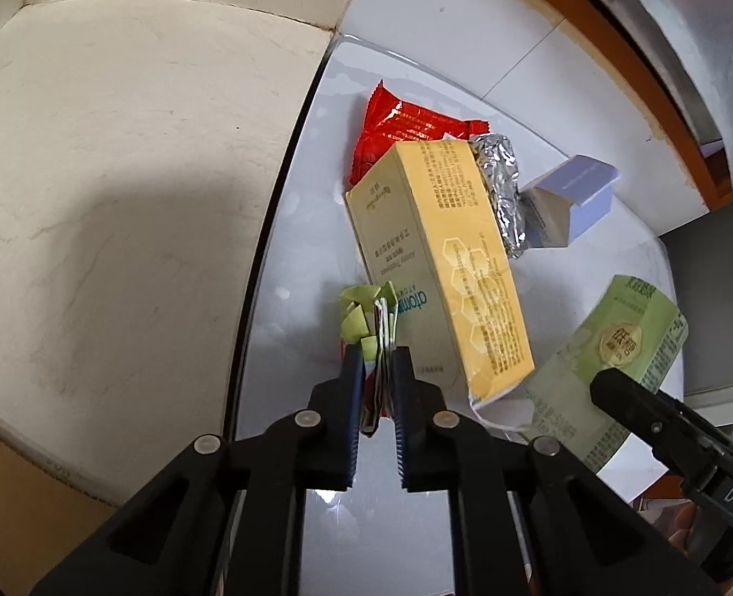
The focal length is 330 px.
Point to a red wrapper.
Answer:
[405,126]

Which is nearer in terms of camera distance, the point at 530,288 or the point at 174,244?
the point at 174,244

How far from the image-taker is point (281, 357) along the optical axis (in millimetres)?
138

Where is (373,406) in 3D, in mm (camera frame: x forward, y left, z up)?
(121, -3, -41)

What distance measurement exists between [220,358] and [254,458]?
0.065m

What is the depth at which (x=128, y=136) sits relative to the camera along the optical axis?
12.2 cm

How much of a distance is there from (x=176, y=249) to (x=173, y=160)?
4.7cm

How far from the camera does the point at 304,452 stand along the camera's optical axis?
0.240 ft

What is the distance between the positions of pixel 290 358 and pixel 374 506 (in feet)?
0.271

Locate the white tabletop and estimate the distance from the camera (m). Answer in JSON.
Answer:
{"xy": [291, 228], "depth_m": 0.151}

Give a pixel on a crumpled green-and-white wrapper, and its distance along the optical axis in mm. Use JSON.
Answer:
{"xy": [368, 317], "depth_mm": 129}

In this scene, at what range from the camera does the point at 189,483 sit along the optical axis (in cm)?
5.8

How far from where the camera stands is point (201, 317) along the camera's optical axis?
12.6 centimetres

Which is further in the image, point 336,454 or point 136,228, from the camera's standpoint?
point 136,228

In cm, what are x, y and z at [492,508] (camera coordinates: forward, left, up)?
(5.0, -2.3, -4.1)

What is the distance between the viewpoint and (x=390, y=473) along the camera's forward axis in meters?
0.143

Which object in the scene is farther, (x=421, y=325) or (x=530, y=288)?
(x=530, y=288)

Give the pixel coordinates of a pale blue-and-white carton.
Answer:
(569,203)

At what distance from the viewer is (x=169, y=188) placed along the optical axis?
0.127m

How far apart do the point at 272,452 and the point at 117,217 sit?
0.407 ft

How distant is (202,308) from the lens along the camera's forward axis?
4.97 inches

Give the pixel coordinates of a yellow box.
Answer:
(456, 250)
